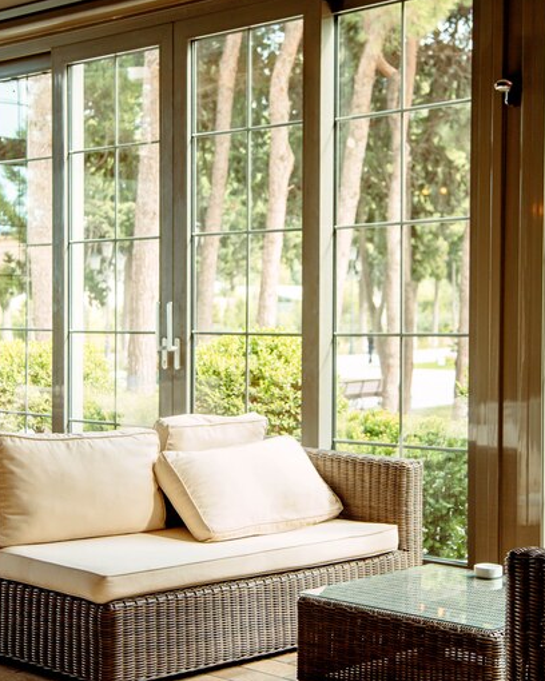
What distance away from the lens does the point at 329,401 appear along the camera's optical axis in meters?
5.23

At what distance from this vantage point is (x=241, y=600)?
13.0 ft

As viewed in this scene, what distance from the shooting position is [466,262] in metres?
4.99

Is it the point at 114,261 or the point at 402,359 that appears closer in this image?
the point at 402,359

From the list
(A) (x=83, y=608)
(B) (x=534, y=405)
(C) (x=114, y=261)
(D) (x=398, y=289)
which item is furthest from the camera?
(C) (x=114, y=261)

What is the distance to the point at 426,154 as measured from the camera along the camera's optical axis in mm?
5087

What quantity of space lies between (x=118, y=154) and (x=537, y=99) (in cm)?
251

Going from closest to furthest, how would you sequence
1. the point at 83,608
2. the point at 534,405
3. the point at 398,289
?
the point at 83,608 → the point at 534,405 → the point at 398,289

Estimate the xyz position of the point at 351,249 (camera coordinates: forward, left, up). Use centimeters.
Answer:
(531, -36, 42)

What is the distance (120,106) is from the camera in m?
6.07

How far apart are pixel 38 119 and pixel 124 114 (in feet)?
2.47

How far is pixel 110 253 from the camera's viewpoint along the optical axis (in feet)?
20.2

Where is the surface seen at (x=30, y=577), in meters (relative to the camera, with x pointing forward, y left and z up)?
(3.85, 0.81, -0.79)

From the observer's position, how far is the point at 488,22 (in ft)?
15.0

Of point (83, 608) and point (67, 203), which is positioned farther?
point (67, 203)

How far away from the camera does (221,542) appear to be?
13.5 ft

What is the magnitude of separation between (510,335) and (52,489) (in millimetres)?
1813

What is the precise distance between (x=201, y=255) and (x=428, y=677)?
9.37ft

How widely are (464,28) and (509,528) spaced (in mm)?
2093

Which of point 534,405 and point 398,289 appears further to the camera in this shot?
point 398,289

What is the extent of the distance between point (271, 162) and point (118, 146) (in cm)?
103

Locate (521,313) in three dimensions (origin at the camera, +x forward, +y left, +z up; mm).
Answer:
(4404, -948, 104)

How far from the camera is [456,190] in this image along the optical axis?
16.7ft
